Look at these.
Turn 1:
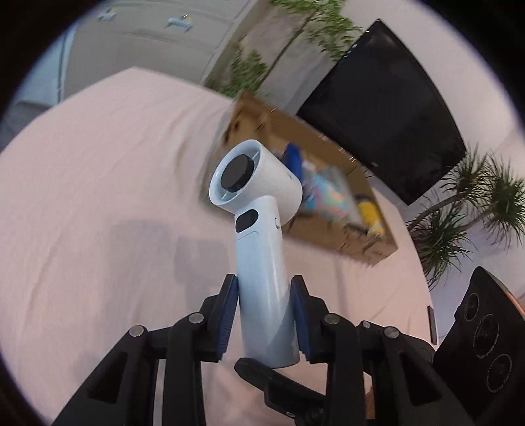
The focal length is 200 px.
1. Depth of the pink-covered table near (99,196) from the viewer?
8.9 inches
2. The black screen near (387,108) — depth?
29.8 inches
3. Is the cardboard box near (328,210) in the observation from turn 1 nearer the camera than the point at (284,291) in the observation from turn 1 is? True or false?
false
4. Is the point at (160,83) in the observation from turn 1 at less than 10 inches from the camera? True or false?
false
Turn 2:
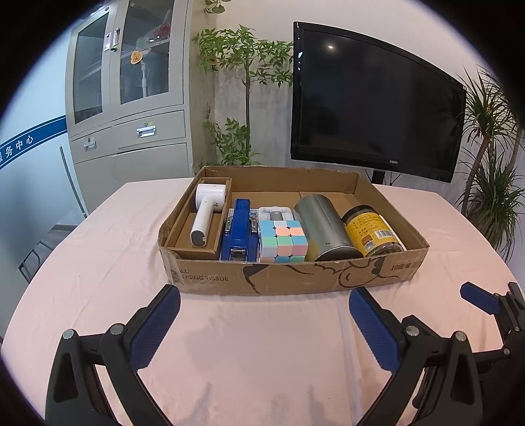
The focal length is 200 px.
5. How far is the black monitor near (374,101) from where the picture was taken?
28.0 inches
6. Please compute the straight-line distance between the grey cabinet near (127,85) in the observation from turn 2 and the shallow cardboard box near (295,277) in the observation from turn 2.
40.2 inches
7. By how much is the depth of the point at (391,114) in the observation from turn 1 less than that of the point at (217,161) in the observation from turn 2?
12.4 inches
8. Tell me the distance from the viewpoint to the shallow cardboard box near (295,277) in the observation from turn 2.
10.8 inches
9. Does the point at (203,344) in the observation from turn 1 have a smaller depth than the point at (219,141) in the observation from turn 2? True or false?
true
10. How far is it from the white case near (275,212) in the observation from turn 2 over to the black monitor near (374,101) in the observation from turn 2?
32.0 inches
